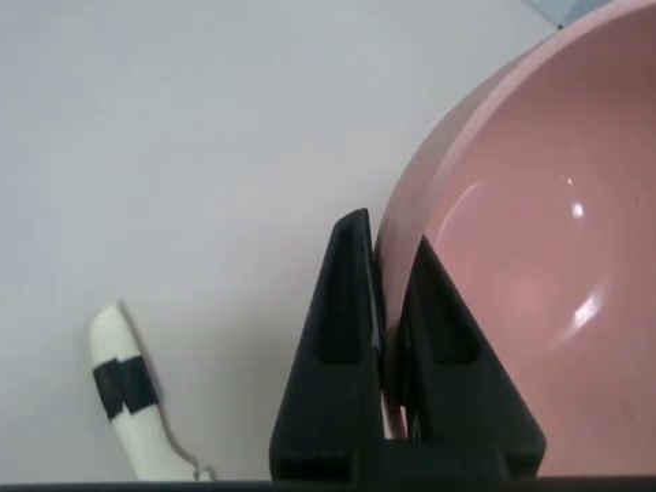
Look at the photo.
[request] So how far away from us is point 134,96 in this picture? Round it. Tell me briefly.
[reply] The distance between the lens and point 134,96 is 35cm.
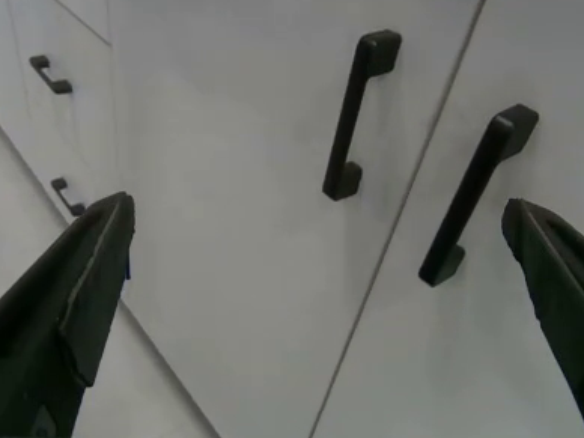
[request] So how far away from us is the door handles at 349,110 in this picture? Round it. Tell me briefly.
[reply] The distance between the lens and the door handles at 349,110 is 27cm.
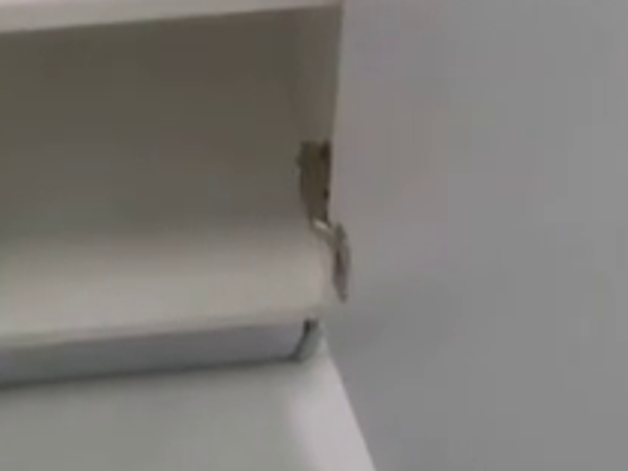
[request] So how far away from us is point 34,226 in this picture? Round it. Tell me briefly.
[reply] The distance between the lens and point 34,226 is 73cm.
